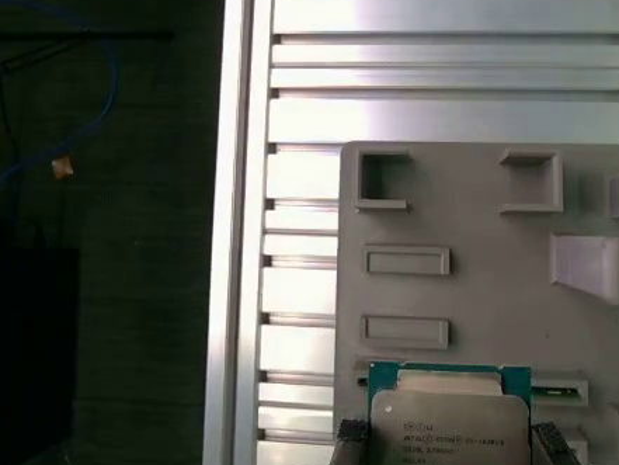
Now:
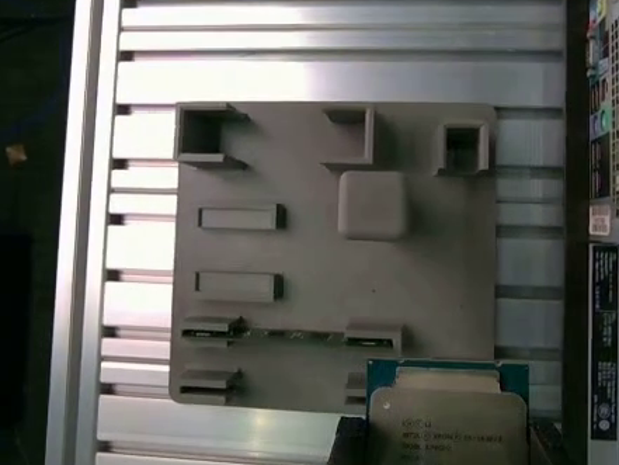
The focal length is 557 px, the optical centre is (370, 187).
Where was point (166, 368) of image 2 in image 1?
[327, 414]
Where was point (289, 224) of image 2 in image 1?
[459, 269]
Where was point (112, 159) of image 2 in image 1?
[266, 199]
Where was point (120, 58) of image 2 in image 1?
[270, 95]
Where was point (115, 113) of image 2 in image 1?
[267, 151]
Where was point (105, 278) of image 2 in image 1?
[261, 322]
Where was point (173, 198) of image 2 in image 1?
[332, 240]
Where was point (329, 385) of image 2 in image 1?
hidden
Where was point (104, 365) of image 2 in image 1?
[261, 411]
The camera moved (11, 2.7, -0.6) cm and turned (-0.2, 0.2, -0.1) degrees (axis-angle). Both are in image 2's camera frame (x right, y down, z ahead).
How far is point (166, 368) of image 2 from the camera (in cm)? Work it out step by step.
In image 1: (327, 414)
Lens distortion: small
Without the rotation = (327, 414) rotated by (0.2, -0.2, 0.1) degrees = (325, 412)
Parallax in x = 325 - 166 = 159 px
Pixels from centre = 325 - 370 = -45 px
Depth = (focal length × move right - pixels from centre × move ahead) / parallax = (557 × 11 - (-45) × (-0.6)) / 159 = (6127 - 27) / 159 = 6100 / 159 = 38.4 cm
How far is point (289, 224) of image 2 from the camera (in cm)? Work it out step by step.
In image 1: (459, 269)
Lens distortion: small
Without the rotation = (459, 269) rotated by (0.2, -0.2, 0.1) degrees = (457, 267)
Parallax in x = 457 - 289 = 168 px
Pixels from centre = 457 - 370 = 87 px
Depth = (focal length × move right - pixels from centre × move ahead) / parallax = (557 × 11 - 87 × (-0.6)) / 168 = (6127 - (-52.2)) / 168 = 6179.2 / 168 = 36.8 cm
